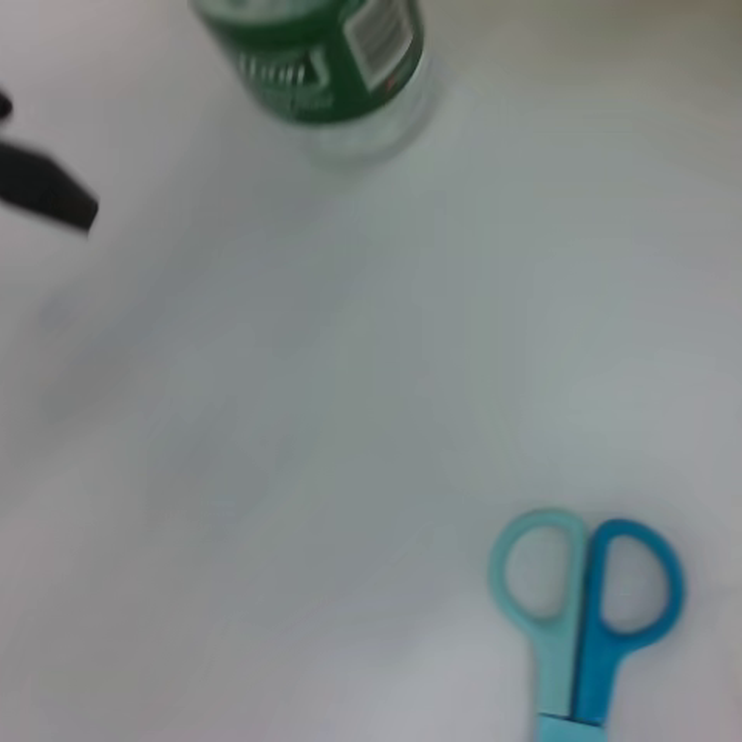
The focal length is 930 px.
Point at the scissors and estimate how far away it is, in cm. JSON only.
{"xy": [580, 650], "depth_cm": 25.4}
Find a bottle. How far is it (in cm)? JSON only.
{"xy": [336, 68], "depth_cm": 25.2}
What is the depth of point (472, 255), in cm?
29.5
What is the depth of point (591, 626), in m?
0.253
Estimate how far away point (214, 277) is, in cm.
30.6
